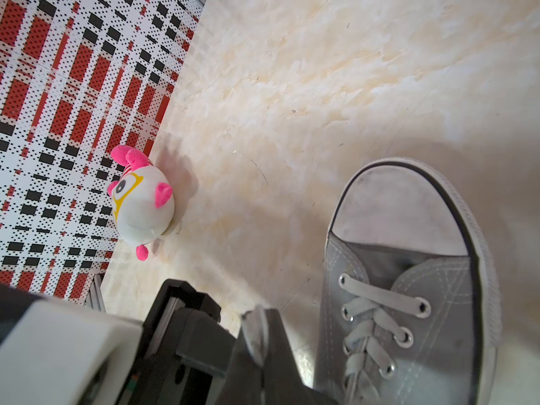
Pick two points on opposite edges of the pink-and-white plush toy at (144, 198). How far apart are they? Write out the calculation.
Physical size ≈ 9.4 cm
Opposite edges: (113, 207), (172, 192)
Size in pixels = √((172 - 113)² + (207 - 192)²) = 61 px
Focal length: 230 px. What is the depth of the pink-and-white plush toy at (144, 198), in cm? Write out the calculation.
Distance = focal length × physical size / size in pixels = 230 × 9.4 / 61 = 35.4 cm
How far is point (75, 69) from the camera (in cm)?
47.8
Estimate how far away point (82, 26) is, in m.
0.466
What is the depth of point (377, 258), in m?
0.129
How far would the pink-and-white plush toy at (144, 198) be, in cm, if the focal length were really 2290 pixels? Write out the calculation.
Distance = focal length × physical size / size in pixels = 2290 × 9.4 / 61 = 352.9 cm
